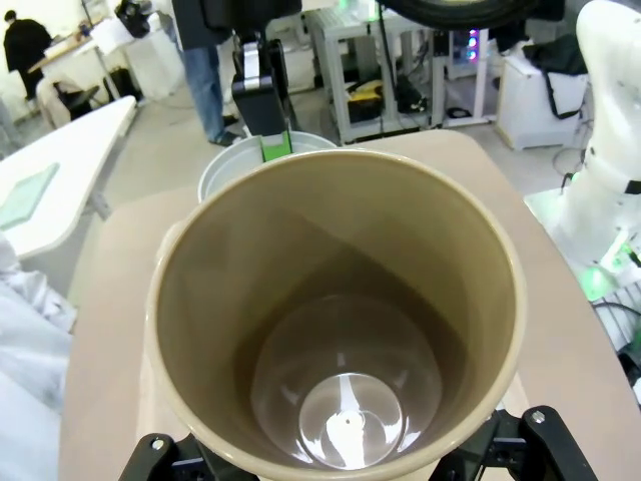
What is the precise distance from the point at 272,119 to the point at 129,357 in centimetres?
29.4

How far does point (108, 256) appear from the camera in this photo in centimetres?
45.8

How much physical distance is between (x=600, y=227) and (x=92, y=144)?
3.461 feet

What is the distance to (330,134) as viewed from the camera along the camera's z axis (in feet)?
6.787

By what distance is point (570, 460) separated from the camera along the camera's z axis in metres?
0.066

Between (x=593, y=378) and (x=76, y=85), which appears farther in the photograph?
(x=76, y=85)

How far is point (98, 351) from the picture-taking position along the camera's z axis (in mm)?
358

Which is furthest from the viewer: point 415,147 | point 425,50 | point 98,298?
point 425,50

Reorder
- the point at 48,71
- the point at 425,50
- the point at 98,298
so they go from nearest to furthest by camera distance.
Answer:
the point at 98,298, the point at 425,50, the point at 48,71

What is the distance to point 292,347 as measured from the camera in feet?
0.523

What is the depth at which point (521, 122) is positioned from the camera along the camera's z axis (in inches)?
69.28

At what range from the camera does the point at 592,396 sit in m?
0.250

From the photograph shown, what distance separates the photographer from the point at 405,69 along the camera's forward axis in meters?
2.161

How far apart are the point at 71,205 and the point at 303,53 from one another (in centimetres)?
304.6

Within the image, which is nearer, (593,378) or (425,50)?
(593,378)

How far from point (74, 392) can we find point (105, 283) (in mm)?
155

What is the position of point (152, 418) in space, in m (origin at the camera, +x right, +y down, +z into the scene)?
(-0.154, 0.158, 0.286)

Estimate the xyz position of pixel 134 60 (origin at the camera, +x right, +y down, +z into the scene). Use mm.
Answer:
(-1691, -1692, 2723)

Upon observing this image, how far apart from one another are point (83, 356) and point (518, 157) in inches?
85.13

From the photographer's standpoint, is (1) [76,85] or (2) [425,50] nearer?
(2) [425,50]

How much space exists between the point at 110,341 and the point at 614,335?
69.1 cm

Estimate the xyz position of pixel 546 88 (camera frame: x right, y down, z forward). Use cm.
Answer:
(121.3, -84.7, 156.8)

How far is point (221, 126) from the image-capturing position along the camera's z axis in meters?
2.129
